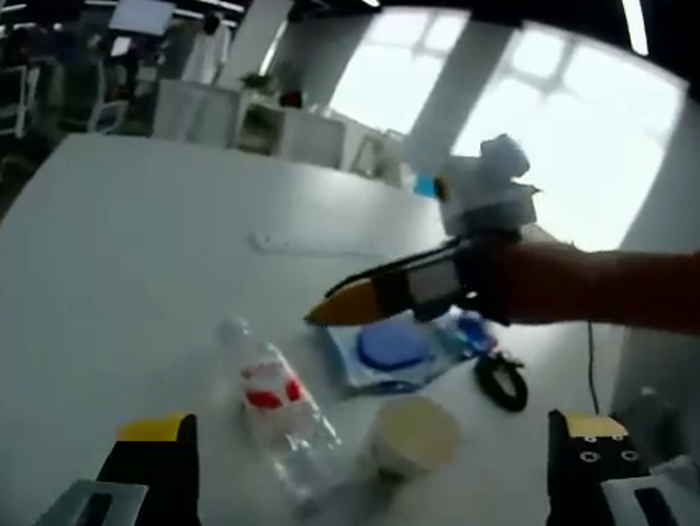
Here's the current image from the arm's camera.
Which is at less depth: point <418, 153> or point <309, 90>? Point <418, 153>
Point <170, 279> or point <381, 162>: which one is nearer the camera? Point <170, 279>
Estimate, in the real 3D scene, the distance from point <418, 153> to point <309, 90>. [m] Roughly 2.52 meters
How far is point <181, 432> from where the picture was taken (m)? Roughly 0.08 meters
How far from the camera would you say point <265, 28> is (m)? Roughly 4.27 meters
